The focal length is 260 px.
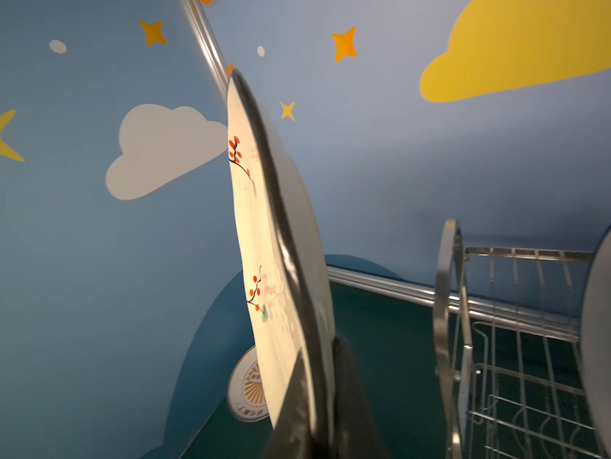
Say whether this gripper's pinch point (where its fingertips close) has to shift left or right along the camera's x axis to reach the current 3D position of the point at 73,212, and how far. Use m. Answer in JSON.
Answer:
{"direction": "left", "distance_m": 0.430}

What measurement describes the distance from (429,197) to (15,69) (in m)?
0.761

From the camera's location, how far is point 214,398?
2.344 feet

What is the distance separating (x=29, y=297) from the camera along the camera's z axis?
460 millimetres

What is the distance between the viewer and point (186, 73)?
612 mm

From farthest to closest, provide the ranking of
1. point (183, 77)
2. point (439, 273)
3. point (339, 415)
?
point (183, 77), point (439, 273), point (339, 415)

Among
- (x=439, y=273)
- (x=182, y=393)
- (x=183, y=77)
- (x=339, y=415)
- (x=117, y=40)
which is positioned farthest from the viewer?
(x=182, y=393)

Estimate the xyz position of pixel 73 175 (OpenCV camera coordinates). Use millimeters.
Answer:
(-426, -94, 481)

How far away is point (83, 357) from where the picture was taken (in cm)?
52.7

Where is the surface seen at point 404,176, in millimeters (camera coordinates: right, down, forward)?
(210, -107, 530)

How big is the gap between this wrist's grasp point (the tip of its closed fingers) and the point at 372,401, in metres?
0.576

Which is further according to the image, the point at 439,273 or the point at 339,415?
the point at 439,273

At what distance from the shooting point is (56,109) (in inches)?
17.87

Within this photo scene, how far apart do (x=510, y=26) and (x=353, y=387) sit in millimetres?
466

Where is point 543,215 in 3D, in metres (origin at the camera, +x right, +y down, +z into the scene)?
(0.407, -0.022, 0.425)

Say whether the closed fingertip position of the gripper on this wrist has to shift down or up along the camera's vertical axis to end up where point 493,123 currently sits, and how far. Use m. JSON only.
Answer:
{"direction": "up", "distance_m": 0.203}

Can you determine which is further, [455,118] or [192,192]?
[192,192]

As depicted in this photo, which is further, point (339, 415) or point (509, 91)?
point (509, 91)

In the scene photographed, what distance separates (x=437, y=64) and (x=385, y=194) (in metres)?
0.259

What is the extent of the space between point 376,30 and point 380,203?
1.073 ft

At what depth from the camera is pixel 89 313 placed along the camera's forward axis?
52.5 cm

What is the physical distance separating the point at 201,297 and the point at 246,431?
12.20 inches

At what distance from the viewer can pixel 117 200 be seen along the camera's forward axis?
21.07 inches

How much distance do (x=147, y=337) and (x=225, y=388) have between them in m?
0.255

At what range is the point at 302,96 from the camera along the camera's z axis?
56.1 centimetres

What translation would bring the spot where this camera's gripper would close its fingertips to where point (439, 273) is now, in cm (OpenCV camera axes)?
(12.4, -0.6, 14.4)

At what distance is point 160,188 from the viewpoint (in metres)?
0.594
